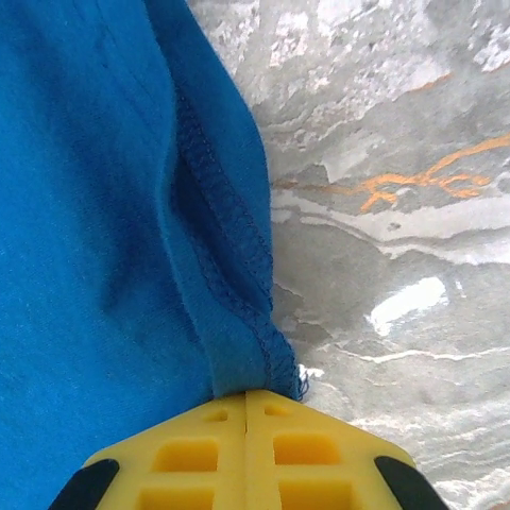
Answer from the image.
[request] Tell me the horizontal and vertical moves to align the end effector with the fabric @ [86, 259]. I need it in centimetres.
[reply] left 4 cm; up 3 cm
[request] How much reach is still needed along the approach axis to get level with the fabric @ [86, 259]? I need it in centimetres.
[reply] 2 cm
